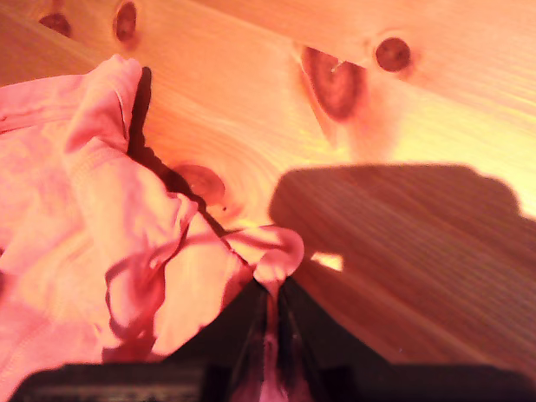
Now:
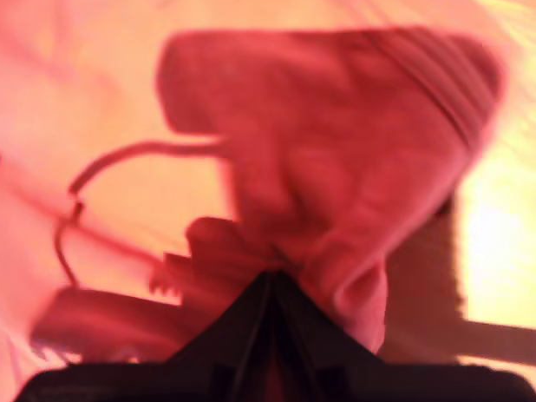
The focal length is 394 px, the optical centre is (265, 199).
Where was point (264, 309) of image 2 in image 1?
on the gripper
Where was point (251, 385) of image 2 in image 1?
on the gripper
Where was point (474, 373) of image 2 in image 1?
on the gripper
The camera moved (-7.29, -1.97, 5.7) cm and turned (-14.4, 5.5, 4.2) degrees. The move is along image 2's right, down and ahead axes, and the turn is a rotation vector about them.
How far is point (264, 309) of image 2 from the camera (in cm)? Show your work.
Same point in image 1: it moves with the camera, so can't triangulate
Depth by eye ~ 10.6 cm
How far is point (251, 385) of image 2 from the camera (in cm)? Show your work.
Same point in image 1: it moves with the camera, so can't triangulate
Depth by eye ~ 8.9 cm
